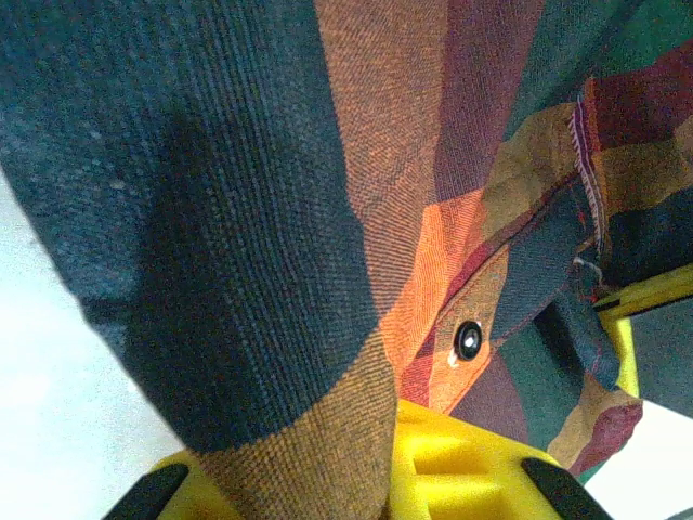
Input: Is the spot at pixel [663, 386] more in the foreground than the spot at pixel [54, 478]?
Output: No
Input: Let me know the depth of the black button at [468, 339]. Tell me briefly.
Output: It's roughly 5.3 inches from the lens.
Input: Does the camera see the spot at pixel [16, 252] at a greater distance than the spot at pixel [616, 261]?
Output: No
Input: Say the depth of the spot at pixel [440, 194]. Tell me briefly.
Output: The depth is 4.7 inches.
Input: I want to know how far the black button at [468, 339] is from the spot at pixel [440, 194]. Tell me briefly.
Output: Approximately 1.9 inches.
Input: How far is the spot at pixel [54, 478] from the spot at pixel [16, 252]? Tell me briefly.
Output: 3.0 inches
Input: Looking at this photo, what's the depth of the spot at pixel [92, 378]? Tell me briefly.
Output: Looks like 5.4 inches.
